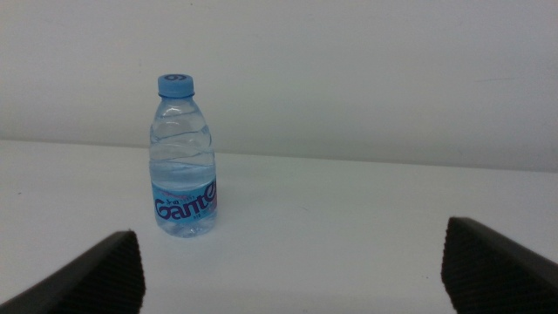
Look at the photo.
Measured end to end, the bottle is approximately 170 mm.
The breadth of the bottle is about 64 mm.
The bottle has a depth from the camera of 388 mm.
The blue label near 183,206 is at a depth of 407 mm.
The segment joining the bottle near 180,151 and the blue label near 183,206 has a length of 59 mm.
